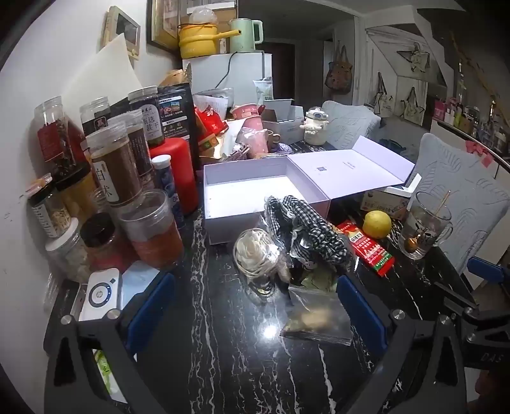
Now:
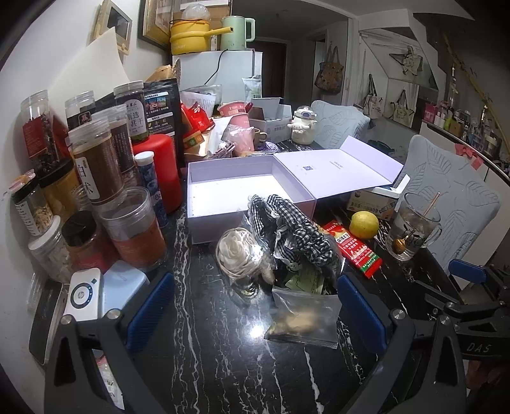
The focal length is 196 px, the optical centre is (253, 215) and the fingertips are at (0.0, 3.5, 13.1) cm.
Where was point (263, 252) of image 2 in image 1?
[279, 252]
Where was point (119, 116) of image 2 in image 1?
[135, 121]
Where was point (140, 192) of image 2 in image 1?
[158, 194]
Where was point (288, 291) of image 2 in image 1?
[304, 289]
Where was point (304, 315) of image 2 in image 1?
[319, 313]
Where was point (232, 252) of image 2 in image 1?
[249, 252]
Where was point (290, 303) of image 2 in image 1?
[306, 301]
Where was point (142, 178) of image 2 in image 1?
[159, 181]
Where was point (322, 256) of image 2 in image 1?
[336, 255]
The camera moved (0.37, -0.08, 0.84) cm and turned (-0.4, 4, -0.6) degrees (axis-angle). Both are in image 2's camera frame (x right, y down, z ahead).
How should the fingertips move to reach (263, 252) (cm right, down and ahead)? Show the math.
Same point in image 1: (279, 252)
Lens distortion: small
Without the rotation = (279, 252) rotated by (0.4, -4, 0.6) degrees = (265, 251)
Parallax in x = 265 - 263 = 2 px, too small to triangulate
Estimated depth ≈ 25.1 cm
Right of the camera = (x - centre x) · depth / focal length = (263 - 253) · 25.1 / 196 = 1.3 cm
Down from the camera = (y - centre y) · depth / focal length = (252 - 215) · 25.1 / 196 = 4.7 cm
From the fingertips = (right, down, depth) - fingertips = (1.3, 4.7, 25.1) - (0.0, 3.5, 13.1) = (1.3, 1.2, 12.0) cm
Is that point where the fingertips would close? no
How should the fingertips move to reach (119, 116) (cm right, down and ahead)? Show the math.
Same point in image 1: (135, 121)
Lens distortion: too large to triangulate
Estimated depth ≈ 20.0 cm
Right of the camera ≈ -18.9 cm
Down from the camera ≈ -13.9 cm
From the fingertips = (right, down, depth) - fingertips = (-18.9, -13.9, 20.0) - (0.0, 3.5, 13.1) = (-18.9, -17.4, 6.9) cm
Is that point where the fingertips would close? no
